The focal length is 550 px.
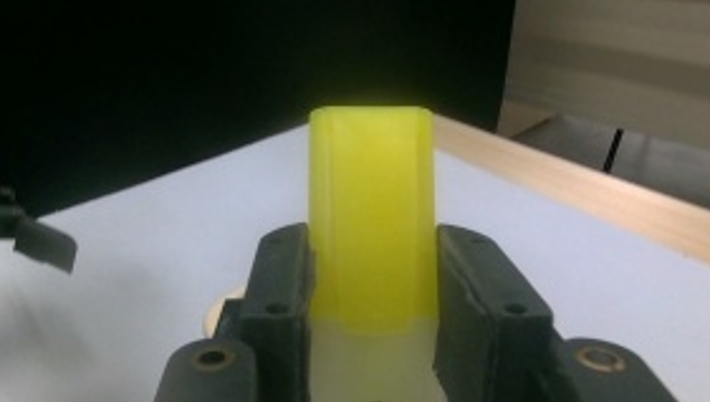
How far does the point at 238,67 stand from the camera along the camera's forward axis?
3.020 ft

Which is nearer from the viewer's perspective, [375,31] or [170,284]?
[170,284]

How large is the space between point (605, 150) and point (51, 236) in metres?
1.979

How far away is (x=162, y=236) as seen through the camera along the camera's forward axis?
0.451 metres

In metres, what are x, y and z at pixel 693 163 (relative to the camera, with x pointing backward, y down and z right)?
(-1.847, -0.120, 1.092)

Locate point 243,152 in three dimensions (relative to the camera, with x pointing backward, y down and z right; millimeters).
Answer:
(-583, -51, -119)

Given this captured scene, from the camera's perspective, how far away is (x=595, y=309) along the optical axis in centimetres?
33.8

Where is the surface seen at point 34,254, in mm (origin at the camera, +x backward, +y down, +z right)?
(-326, 33, -199)

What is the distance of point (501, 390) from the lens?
0.069 meters

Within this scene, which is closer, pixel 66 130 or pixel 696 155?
pixel 66 130

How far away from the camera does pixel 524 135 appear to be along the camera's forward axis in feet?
7.062

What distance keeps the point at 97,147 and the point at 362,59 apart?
1.722 ft

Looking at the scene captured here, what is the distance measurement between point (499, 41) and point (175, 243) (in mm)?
1106

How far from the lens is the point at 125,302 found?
37.7 cm

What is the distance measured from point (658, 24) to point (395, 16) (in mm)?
722

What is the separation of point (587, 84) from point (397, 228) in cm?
169.7

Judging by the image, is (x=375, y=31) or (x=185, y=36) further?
(x=375, y=31)

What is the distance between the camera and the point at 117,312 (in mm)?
368

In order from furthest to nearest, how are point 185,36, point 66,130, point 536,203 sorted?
point 185,36
point 66,130
point 536,203

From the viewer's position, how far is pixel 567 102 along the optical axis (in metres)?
1.692

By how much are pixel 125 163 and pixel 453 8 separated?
0.765 meters

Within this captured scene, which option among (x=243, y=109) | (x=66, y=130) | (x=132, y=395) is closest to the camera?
(x=132, y=395)

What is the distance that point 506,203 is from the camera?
45.4 centimetres
